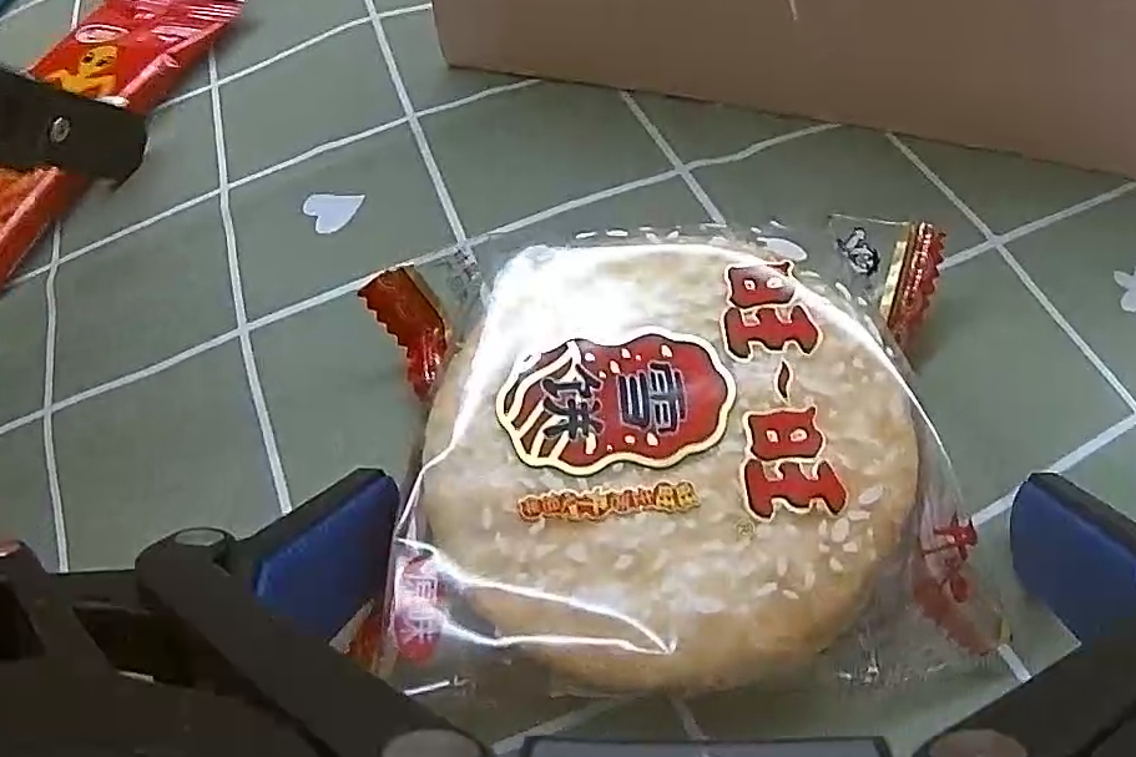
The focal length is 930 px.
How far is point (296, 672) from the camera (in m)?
0.064
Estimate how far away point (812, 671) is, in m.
0.116
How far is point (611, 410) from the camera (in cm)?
12.8
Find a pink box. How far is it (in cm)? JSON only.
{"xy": [959, 6], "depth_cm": 18.2}
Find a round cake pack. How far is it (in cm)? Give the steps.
Location: (682, 468)
Edges: (418, 469), (940, 455)
Size in pixels = sqrt((940 - 418)^2 + (469 - 455)^2) = 522 px
Physical size ≈ 7.3 cm
Distance from the camera = focal length * physical size / size in pixels = 930 * 7.3 / 522 = 13.0 cm
